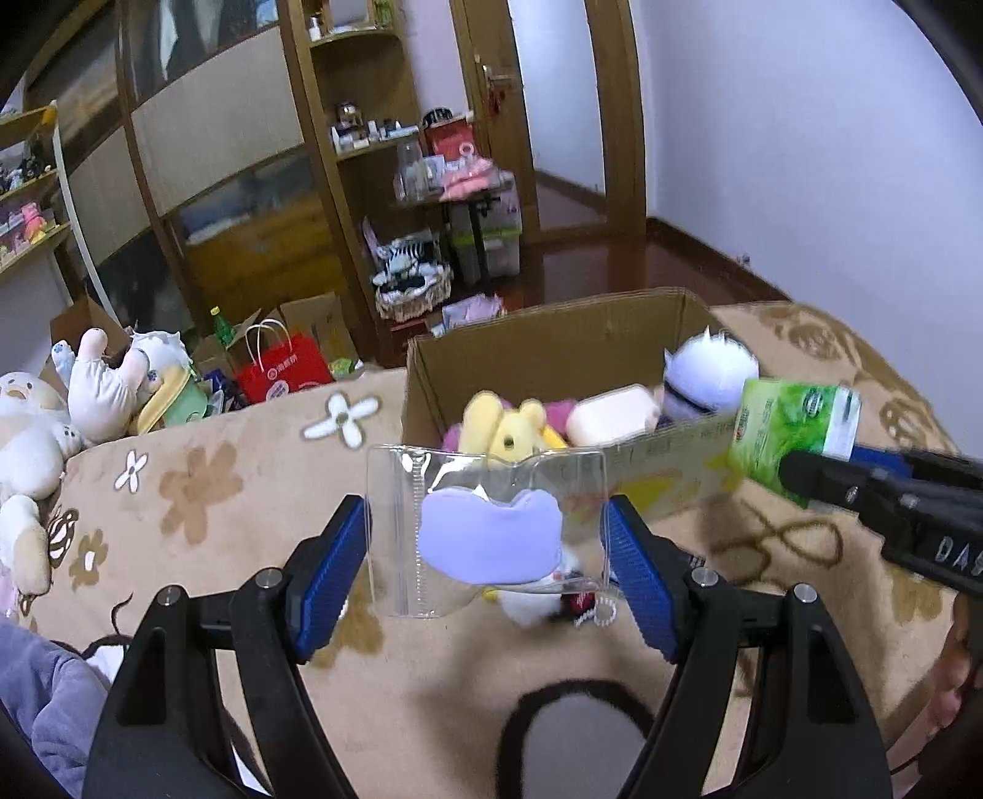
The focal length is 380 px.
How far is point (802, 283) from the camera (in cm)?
99.7
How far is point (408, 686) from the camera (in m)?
0.20
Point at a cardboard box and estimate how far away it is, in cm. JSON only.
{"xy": [585, 348], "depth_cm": 32.0}
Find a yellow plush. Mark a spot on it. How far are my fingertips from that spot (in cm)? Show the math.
Where the fingertips would meet: pixel (485, 500), depth ≈ 13.1 cm
Yellow plush: pixel (499, 431), depth ≈ 24.3 cm
Ahead = object depth - fingertip depth = 24.3 - 13.1 = 11.2 cm
Right of the fingertips ≈ 0.9 cm
Down from the fingertips ≈ -1.6 cm
Total distance = √(ahead² + right² + down²) = √(11.2² + 0.9² + (-1.6)²) = 11.3 cm
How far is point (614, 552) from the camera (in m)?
0.10
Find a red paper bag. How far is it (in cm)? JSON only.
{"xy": [288, 367], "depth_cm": 87.0}
